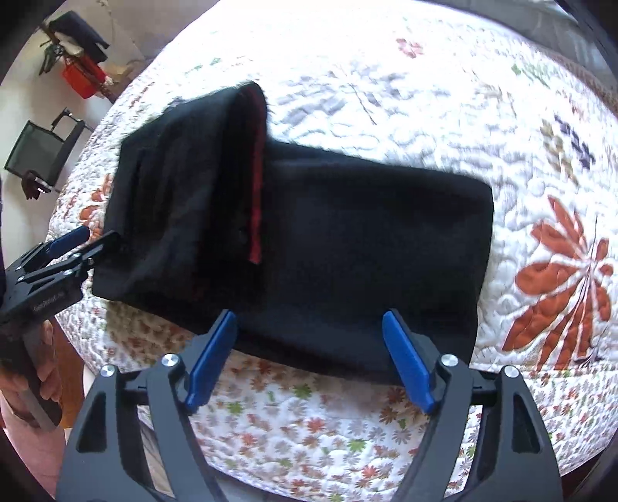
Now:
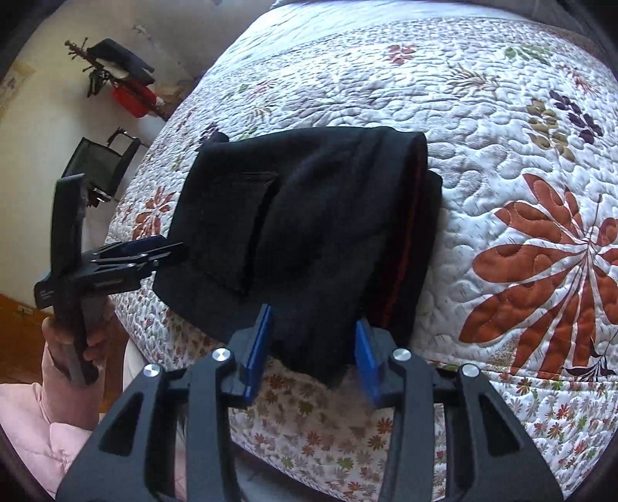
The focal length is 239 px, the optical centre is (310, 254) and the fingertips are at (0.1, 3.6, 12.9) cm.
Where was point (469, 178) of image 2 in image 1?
[508, 194]
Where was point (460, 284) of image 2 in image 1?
[506, 298]
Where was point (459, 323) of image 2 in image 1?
[503, 334]
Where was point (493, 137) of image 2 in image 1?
[521, 154]
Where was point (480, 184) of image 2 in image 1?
[516, 201]
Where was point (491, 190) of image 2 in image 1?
[526, 208]
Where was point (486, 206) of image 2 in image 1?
[523, 223]
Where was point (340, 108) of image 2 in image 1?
[355, 91]
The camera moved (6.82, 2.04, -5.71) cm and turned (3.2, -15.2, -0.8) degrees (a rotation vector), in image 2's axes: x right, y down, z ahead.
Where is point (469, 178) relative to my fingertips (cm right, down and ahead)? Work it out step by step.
Same point in image 1: (508, 194)
Lens distortion: too large to triangulate
Depth ≈ 15.4 cm
Right of the camera ≈ 12.7 cm
Down from the camera ≈ -6.1 cm
Offset = (right, down, depth) − fingertips = (12.7, -6.1, 15.4) − (0.1, 3.6, 12.9) = (12.6, -9.7, 2.5) cm
Would closing now pinch that exact spot? no
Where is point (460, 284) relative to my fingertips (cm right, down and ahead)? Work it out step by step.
Same point in image 1: (506, 298)
Lens distortion: too large to triangulate
Depth ≈ 14.4 cm
Right of the camera ≈ 10.6 cm
Down from the camera ≈ 2.1 cm
Offset = (right, down, depth) − fingertips = (10.6, 2.1, 14.4) − (0.1, 3.6, 12.9) = (10.5, -1.5, 1.5) cm
Would closing now pinch that exact spot? no
